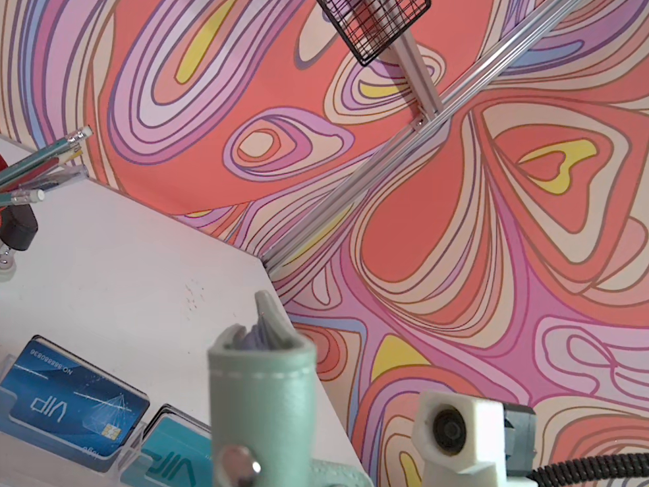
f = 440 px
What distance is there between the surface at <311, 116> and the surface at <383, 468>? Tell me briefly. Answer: Approximately 61.3 centimeters.
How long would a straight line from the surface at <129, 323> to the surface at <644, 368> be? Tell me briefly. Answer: 71.6 centimeters or so.
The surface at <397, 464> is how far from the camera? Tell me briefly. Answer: About 80.6 centimeters from the camera.
